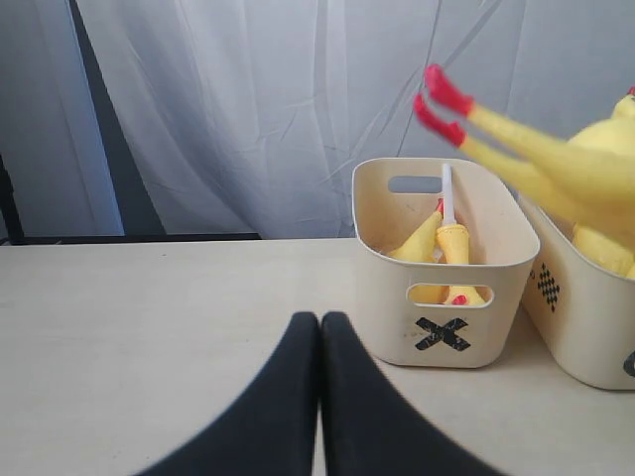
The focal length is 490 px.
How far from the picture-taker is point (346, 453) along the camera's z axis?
0.064m

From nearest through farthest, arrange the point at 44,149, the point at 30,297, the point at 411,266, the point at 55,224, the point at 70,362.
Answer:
the point at 411,266, the point at 70,362, the point at 30,297, the point at 44,149, the point at 55,224

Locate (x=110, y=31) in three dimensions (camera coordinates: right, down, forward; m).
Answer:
(-0.333, -0.301, 0.800)

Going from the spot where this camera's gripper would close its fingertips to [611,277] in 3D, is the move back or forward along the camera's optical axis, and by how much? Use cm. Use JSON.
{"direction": "forward", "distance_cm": 31.0}

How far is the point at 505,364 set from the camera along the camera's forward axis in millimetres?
526

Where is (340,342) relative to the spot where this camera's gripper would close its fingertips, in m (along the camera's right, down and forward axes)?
(0.003, -0.007, -0.021)

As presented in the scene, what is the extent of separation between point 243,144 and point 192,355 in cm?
41.6

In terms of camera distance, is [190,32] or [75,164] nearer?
[190,32]

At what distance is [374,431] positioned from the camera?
69 mm

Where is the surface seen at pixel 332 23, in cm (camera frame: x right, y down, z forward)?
(2.4, -28.3, 71.8)

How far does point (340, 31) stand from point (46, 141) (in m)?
0.660

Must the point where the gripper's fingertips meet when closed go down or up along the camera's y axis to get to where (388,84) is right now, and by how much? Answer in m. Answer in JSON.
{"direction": "up", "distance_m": 0.237}

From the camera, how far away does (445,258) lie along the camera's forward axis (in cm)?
58.9

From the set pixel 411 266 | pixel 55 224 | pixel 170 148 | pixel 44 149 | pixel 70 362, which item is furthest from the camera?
pixel 55 224

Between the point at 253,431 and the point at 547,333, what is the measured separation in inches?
21.47

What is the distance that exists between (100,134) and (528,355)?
85.0 cm

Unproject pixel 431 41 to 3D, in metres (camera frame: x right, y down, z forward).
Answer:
(0.168, -0.258, 0.721)

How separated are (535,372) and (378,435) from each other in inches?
20.34

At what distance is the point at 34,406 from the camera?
0.477 metres

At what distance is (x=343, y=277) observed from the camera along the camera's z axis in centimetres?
65.6

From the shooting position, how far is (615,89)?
2.483ft

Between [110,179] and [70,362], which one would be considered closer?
[70,362]

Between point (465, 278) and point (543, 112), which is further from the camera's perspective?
point (543, 112)

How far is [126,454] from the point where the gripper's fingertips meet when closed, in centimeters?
39.9

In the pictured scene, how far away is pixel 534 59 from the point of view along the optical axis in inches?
28.92

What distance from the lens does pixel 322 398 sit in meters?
0.098

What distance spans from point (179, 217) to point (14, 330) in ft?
1.614
